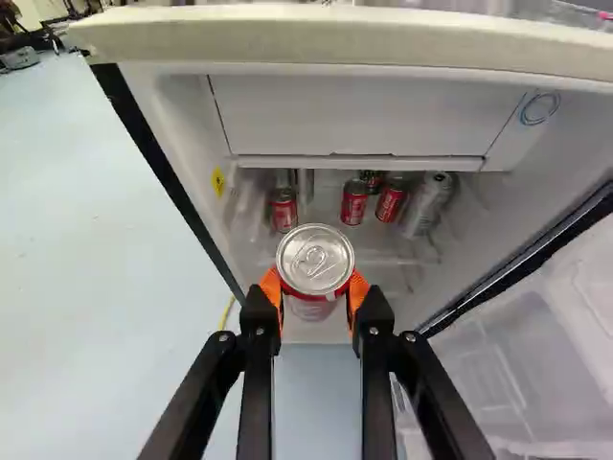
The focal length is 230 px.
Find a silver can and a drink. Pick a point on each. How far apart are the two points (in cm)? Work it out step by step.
Silver can: pixel (420, 213), depth ≈ 47.3 cm
Drink: pixel (393, 196), depth ≈ 50.6 cm
Offset across the image ≈ 5.9 cm
Depth offset = 50.6 − 47.3 = 3.3 cm
Straight-line distance = √(offset across the image² + depth offset²) = √(5.9² + 3.3²) = 6.8 cm
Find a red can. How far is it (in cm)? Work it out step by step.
Position in the image: (354, 191)
Edge pixels: (351, 225), (357, 179)
Size in the image = √((357 − 351)² + (225 − 179)²) = 46 px
Actual size ≈ 11.1 cm
Distance from the camera = focal length × actual size / size in the image = 230 × 11.1 / 46 = 55.5 cm
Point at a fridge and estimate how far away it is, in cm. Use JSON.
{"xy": [231, 95], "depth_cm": 23.0}
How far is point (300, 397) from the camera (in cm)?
67.0
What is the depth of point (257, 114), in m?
0.247
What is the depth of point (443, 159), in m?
0.300
